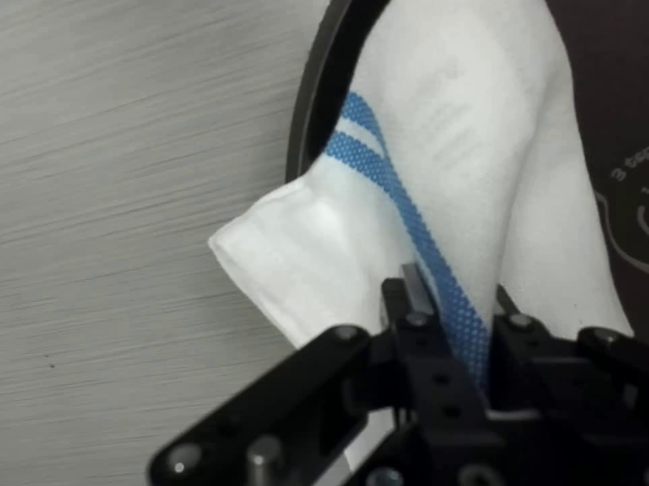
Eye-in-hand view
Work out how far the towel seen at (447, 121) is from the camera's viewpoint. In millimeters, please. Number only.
146

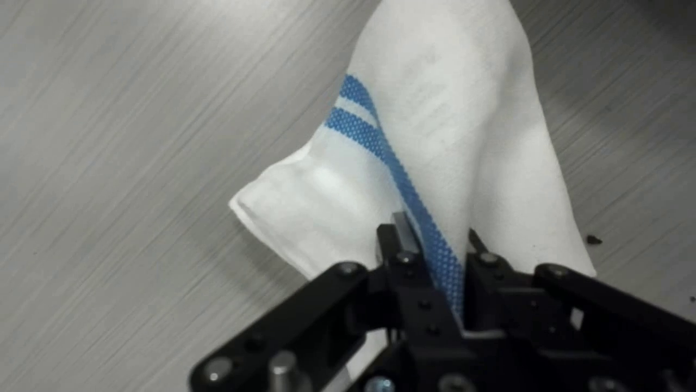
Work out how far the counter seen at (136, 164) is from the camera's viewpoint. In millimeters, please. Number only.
214

